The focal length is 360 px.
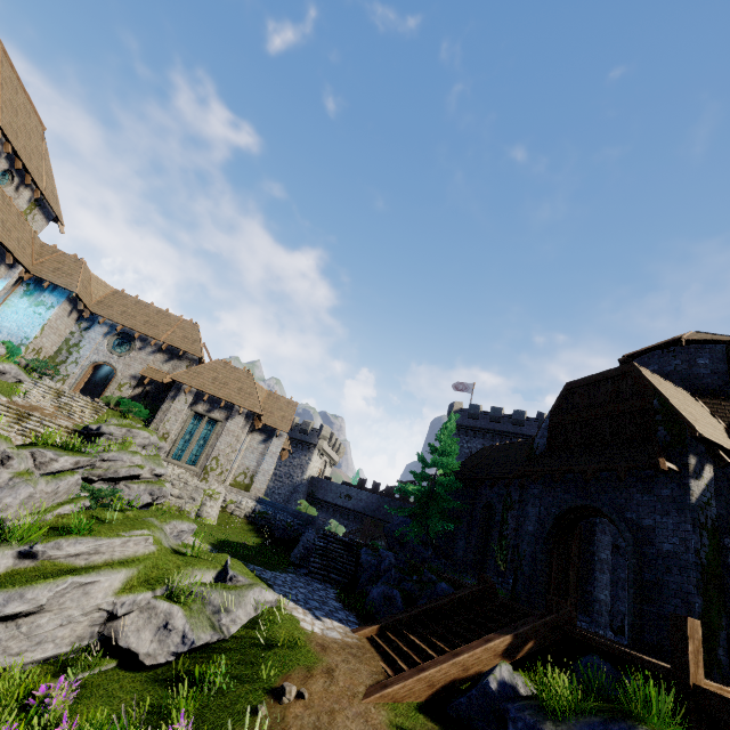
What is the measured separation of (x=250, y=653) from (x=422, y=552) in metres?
14.7

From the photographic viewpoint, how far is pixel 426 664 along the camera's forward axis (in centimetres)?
820

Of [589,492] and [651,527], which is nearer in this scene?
[651,527]

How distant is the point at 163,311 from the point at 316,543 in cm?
2381

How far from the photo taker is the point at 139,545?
379 inches

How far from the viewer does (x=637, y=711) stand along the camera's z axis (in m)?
5.91

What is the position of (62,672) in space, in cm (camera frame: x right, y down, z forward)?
(-609, 618, 734)

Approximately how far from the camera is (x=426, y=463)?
79.0ft

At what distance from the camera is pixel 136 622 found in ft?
27.0

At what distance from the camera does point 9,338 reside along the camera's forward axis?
2367 cm

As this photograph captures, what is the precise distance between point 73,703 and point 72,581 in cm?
205

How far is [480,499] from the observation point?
23094 millimetres

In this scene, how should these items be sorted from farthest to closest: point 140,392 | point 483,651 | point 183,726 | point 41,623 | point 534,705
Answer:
1. point 140,392
2. point 483,651
3. point 41,623
4. point 534,705
5. point 183,726

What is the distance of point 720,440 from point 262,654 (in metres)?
13.8

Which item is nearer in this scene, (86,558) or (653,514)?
(86,558)

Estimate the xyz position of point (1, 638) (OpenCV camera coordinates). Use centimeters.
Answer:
(-670, 504, 673)

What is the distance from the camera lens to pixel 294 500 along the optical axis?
47438 mm

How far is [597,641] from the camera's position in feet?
26.9

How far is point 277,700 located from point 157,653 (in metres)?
2.93

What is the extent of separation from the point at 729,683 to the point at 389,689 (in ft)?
26.7

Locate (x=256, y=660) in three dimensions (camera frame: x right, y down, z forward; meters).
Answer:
(-2.41, 6.55, 8.08)

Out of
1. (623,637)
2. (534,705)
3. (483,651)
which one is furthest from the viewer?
(623,637)

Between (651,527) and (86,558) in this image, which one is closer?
(86,558)
